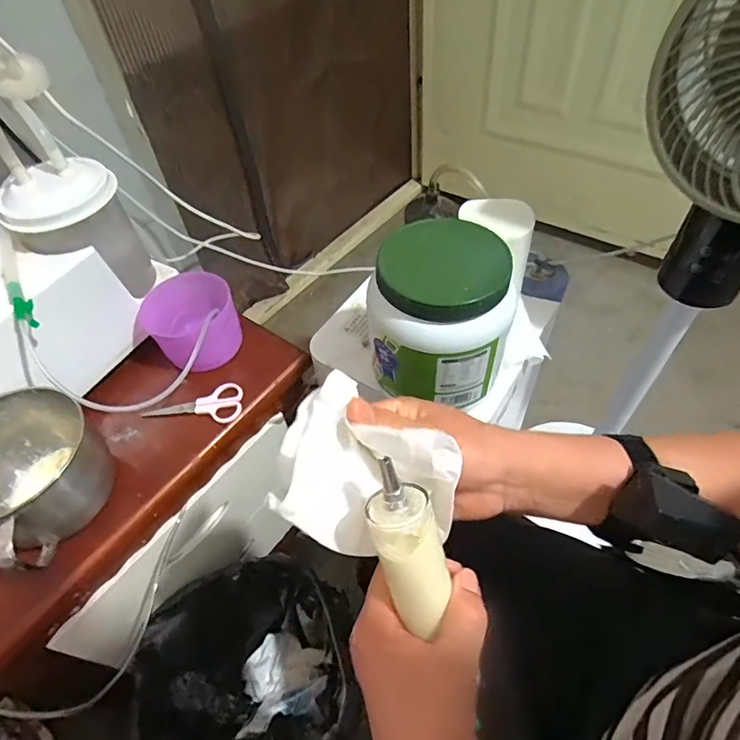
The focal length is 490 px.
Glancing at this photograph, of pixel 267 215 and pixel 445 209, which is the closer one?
pixel 445 209

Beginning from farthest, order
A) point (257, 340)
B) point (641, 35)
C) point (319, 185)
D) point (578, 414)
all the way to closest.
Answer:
point (319, 185) > point (578, 414) > point (641, 35) > point (257, 340)

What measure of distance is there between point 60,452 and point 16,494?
5.8 centimetres

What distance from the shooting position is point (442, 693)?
0.859 ft

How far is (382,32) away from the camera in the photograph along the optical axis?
117.3cm

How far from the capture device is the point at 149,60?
88.0 centimetres

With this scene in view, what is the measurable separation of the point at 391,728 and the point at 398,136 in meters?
1.32

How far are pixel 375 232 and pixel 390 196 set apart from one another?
0.10m

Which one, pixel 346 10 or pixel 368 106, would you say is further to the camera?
pixel 368 106

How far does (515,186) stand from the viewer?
45.73 inches

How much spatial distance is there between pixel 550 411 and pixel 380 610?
918mm

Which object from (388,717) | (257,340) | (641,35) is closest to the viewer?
(388,717)

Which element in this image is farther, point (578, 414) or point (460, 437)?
point (578, 414)

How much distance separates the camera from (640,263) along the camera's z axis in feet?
3.55

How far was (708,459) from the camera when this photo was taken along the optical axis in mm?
327

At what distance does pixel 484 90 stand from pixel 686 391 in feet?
2.69

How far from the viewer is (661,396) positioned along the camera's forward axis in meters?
1.16

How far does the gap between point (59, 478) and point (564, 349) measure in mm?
1006

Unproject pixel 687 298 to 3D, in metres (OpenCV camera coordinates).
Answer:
(0.331, -0.075, 0.511)

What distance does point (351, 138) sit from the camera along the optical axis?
4.072ft

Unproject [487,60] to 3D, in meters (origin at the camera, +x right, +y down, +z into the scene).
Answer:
(0.235, -0.619, 0.979)

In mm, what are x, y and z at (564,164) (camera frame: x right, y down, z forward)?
(412, -436, 1039)

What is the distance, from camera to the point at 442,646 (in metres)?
0.27
